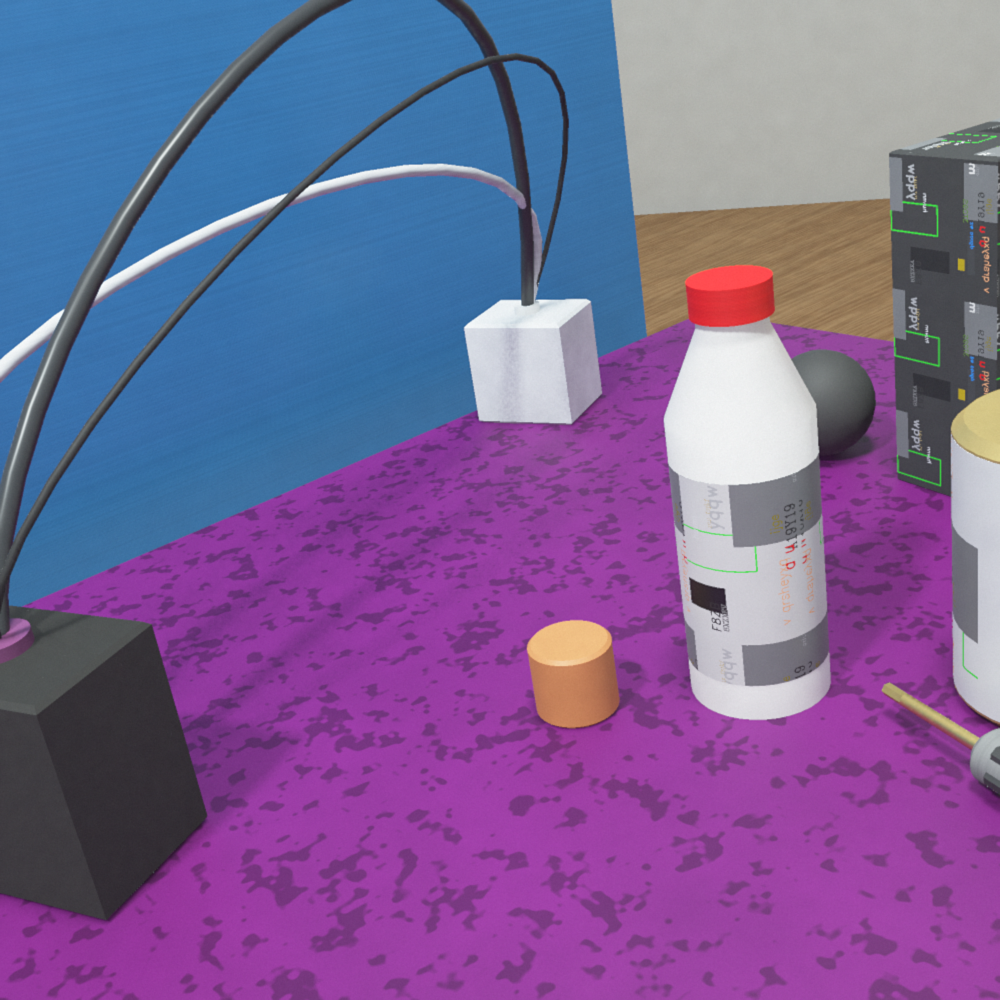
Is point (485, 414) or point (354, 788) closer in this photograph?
point (354, 788)

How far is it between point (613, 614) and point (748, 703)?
0.104 metres

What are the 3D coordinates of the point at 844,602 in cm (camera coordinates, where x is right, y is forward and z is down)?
(14.9, 57.1, 4.4)

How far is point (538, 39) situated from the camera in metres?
0.920

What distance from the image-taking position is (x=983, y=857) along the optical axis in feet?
1.364

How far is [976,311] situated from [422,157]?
415 millimetres

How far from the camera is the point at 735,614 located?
0.484 m

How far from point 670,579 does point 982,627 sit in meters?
0.176

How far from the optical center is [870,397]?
690 millimetres

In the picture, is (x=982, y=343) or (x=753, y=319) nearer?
(x=753, y=319)

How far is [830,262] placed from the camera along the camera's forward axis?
3.295m

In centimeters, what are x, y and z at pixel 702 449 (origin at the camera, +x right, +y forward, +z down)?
(7.1, 46.2, -1.8)

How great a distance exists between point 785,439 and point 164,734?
24.2cm

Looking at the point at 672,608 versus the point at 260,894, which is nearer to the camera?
the point at 260,894

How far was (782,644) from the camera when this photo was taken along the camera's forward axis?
48.8 cm

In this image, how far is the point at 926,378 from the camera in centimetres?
63.4

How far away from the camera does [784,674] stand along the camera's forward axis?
1.617 feet
